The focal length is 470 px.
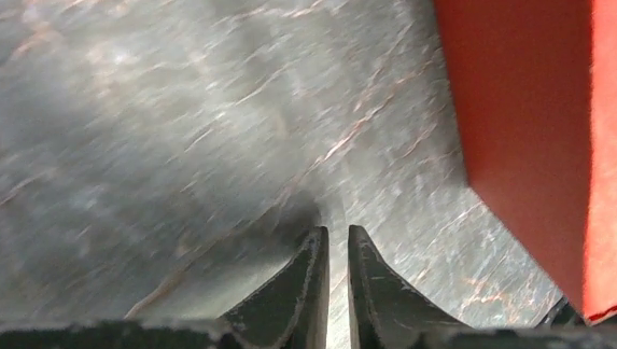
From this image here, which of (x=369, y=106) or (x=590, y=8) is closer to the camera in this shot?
(x=590, y=8)

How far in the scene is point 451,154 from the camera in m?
0.19

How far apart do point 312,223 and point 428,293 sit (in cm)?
9.3

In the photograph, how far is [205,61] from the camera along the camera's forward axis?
0.11 m

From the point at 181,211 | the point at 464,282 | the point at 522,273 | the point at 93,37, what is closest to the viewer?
the point at 93,37

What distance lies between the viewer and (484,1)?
0.405ft

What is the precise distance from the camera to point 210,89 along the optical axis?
0.11 metres

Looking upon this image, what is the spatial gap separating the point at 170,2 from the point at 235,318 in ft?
0.22

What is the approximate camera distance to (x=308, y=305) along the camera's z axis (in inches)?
3.38

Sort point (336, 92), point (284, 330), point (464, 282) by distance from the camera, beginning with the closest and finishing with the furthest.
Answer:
point (284, 330)
point (336, 92)
point (464, 282)

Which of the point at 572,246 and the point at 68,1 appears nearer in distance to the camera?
the point at 68,1

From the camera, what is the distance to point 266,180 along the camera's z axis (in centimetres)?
13.2

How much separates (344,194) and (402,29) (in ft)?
0.19

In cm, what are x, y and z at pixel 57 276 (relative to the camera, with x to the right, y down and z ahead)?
(-5.3, 2.2, 10.3)

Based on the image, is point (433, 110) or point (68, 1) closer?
point (68, 1)

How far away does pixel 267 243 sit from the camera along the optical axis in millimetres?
139

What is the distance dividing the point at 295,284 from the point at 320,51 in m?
0.07

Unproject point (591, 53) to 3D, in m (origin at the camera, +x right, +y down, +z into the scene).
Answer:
(0.058, -0.025, 0.091)

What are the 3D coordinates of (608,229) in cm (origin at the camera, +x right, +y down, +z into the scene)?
(8.3, 1.5, 12.3)

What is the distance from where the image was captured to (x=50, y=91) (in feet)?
0.30

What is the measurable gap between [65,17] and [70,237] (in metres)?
0.04

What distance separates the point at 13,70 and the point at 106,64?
1.6 centimetres

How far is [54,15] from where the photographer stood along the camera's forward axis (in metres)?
0.09
